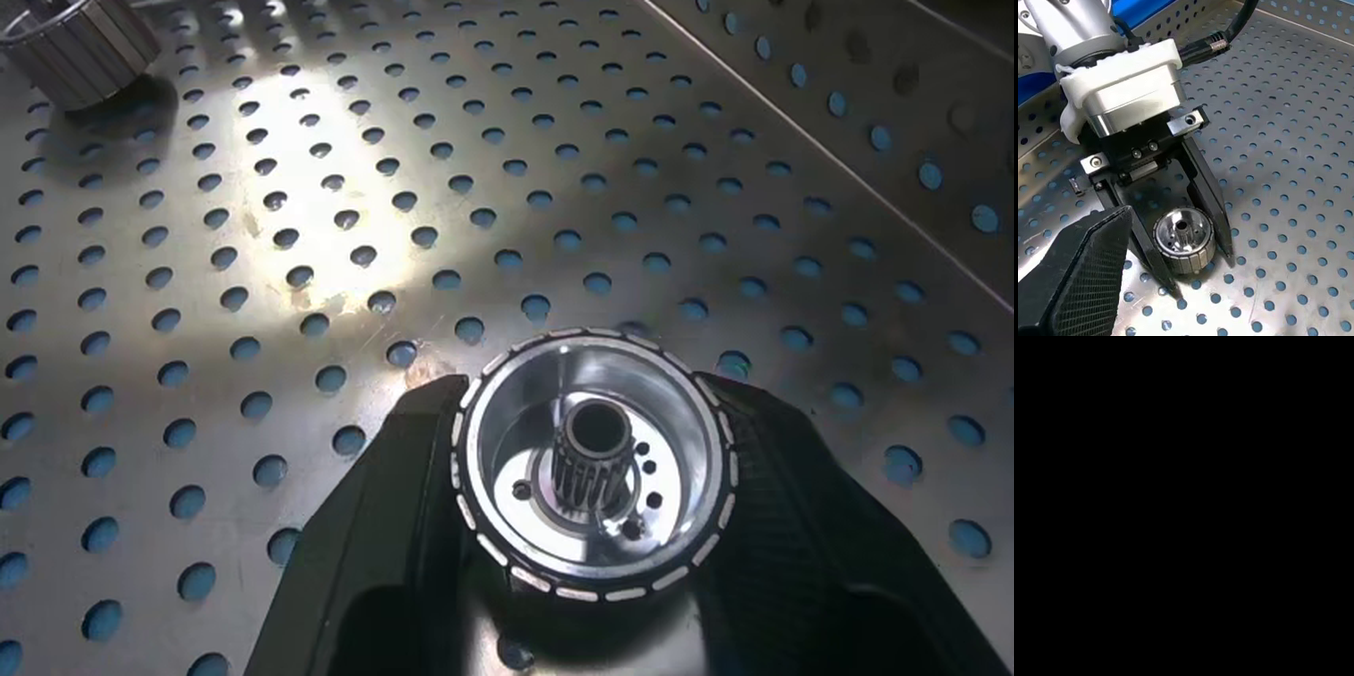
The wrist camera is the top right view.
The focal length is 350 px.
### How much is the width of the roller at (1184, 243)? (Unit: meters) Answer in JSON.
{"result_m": 0.034}

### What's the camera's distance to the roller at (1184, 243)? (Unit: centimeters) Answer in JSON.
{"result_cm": 20.8}

